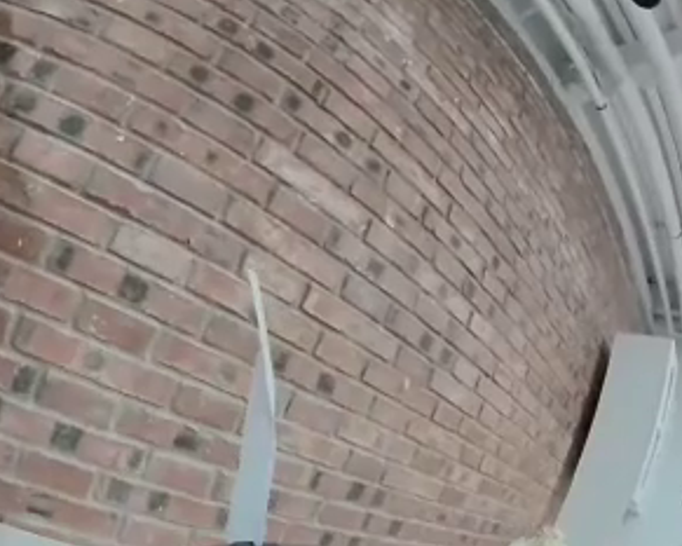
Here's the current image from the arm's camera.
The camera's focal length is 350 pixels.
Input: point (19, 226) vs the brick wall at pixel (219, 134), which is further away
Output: brick wall at pixel (219, 134)
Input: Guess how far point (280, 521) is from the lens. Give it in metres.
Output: 0.525
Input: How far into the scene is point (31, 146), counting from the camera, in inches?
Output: 15.0
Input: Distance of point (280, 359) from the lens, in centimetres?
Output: 55.9
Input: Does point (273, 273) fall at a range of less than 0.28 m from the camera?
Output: no
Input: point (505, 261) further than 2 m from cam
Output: no
